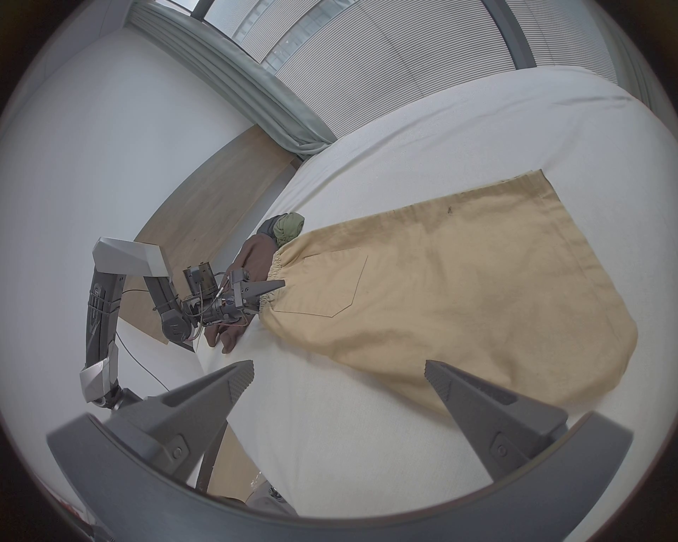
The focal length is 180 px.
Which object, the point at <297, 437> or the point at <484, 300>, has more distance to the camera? the point at <297, 437>
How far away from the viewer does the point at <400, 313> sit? 0.185 metres
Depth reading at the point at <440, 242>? 0.207 metres
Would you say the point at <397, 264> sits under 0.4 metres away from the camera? yes
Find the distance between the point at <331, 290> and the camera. 0.254 metres
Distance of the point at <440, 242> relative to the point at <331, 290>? 0.157 metres
